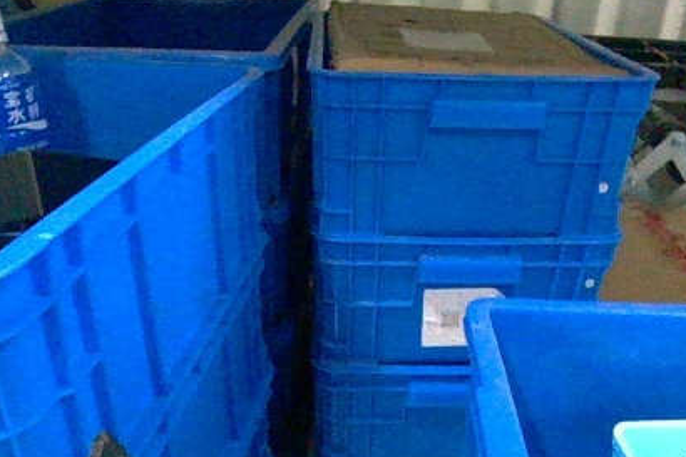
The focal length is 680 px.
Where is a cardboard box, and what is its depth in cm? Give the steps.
Location: (372, 37)
Opposite edges: (329, 35), (586, 51)
Size in pixels = √((586 - 329)² + (51 - 35)²) = 257 px
Physical size ≈ 27.8 cm
Depth = focal length × physical size / size in pixels = 680 × 27.8 / 257 = 73.6 cm
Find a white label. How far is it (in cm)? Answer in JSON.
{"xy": [447, 302], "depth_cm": 70.7}
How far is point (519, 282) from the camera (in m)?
0.693
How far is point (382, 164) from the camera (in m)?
0.633
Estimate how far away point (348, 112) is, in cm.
60.8
